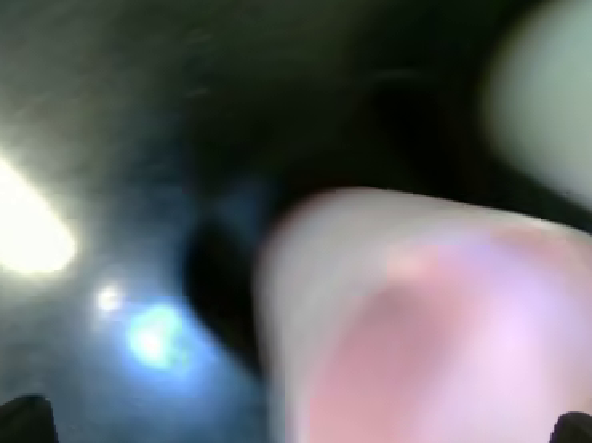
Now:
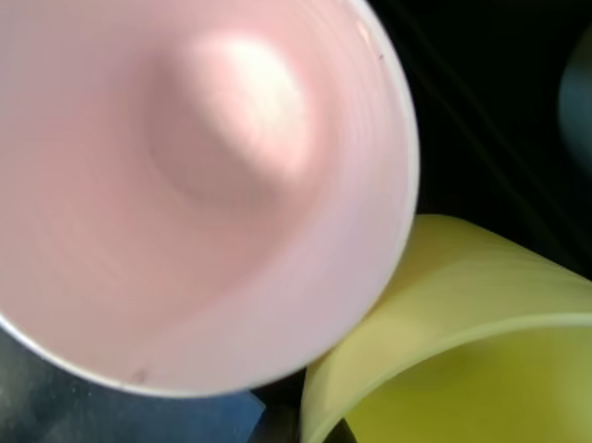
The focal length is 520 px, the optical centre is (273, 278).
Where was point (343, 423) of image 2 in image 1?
on the gripper
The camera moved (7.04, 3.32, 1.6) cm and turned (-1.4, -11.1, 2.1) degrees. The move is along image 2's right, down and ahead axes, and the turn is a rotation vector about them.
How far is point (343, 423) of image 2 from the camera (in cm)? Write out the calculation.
Match in image 1: it moves with the camera, so can't triangulate
Depth by eye ≈ 8.9 cm
